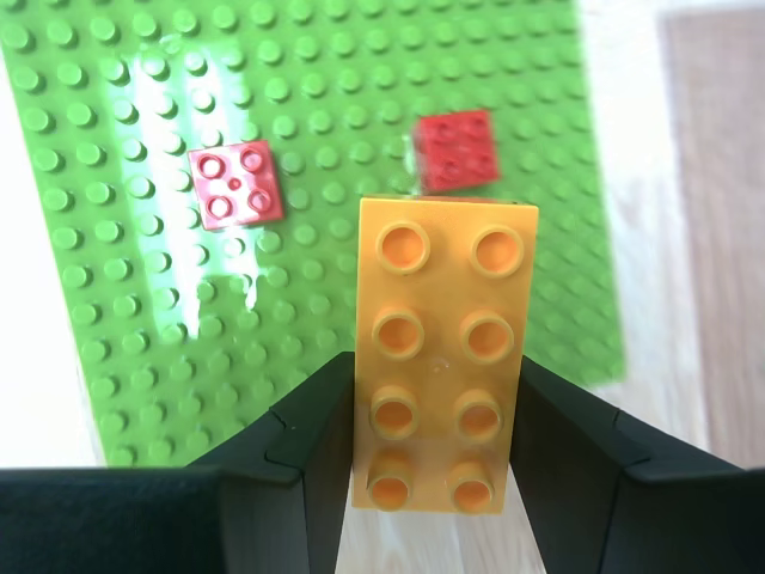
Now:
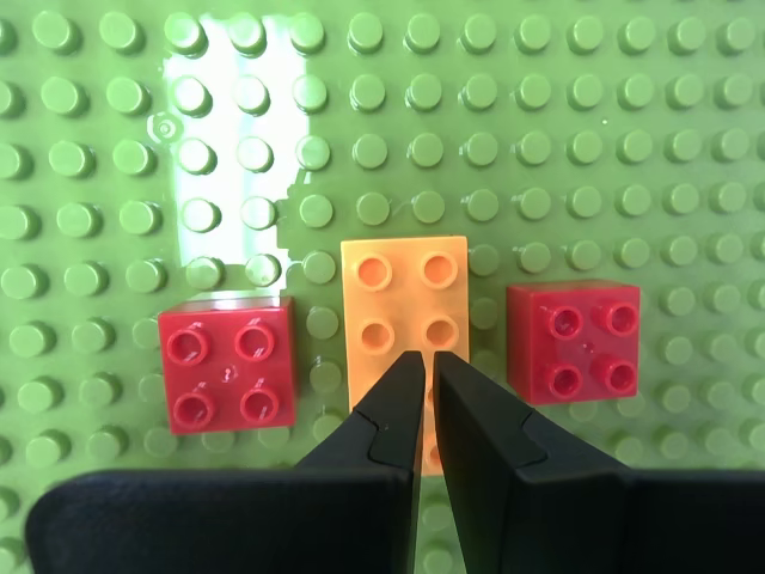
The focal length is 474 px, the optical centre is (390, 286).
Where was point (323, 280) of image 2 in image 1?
[289, 133]
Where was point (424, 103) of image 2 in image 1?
[337, 13]
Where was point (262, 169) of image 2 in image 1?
[240, 65]
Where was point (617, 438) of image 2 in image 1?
hidden
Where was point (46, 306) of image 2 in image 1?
[108, 169]
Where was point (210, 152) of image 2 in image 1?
[205, 56]
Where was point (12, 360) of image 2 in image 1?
[89, 207]
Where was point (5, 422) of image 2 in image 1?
[88, 251]
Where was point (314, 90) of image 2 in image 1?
[267, 11]
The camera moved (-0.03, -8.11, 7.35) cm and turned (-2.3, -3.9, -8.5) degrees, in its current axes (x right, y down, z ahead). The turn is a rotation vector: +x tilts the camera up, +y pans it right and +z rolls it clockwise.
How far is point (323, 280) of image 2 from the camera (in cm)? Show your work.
Match in image 1: (289, 133)
Lens distortion: small
With the camera's turn undone = (289, 133) rotated by (2.3, 3.9, 8.5) degrees = (346, 102)
Shift in y = 102 − 280 = -178 px
Pixels from centre = 102 − 286 = -184 px
Depth = (focal length × move down − pixels from centre × move ahead) / shift = (474 × (-8.11) − (-184) × 7.35) / (-178) = (-3844.14 − (-1352.4)) / (-178) = -2491.74 / (-178) = 14.0 cm
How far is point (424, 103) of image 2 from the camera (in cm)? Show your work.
Match in image 1: (337, 13)
Lens distortion: small
With the camera's turn undone = (337, 13) rotated by (2.3, 3.9, 8.5) degrees = (412, -15)
Shift in y = -15 − 103 = -118 px
Pixels from centre = -15 − 286 = -301 px
Depth = (focal length × move down − pixels from centre × move ahead) / shift = (474 × (-8.11) − (-301) × 7.35) / (-118) = (-3844.14 − (-2212.35)) / (-118) = -1631.79 / (-118) = 13.8 cm
